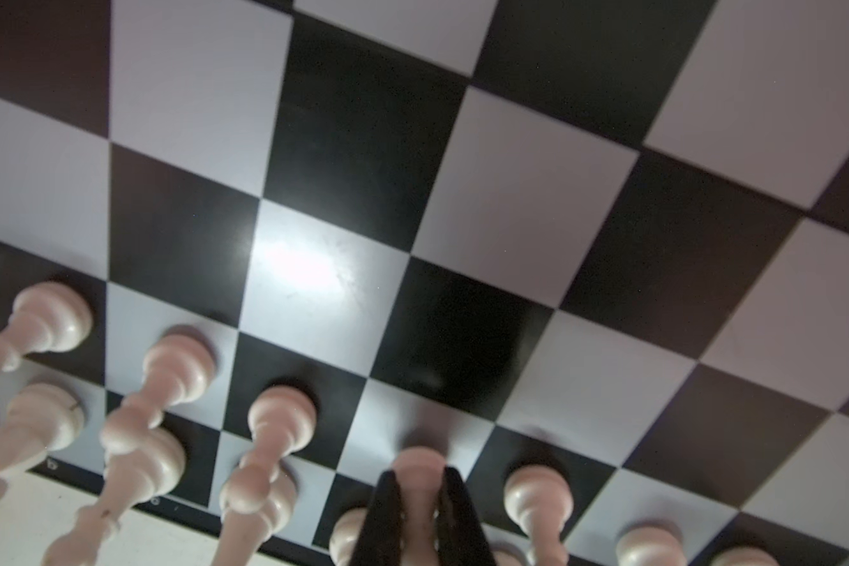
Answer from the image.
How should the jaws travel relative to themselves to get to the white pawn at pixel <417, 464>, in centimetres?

Approximately 0.2cm to the right, 0.4cm up and 0.3cm forward.

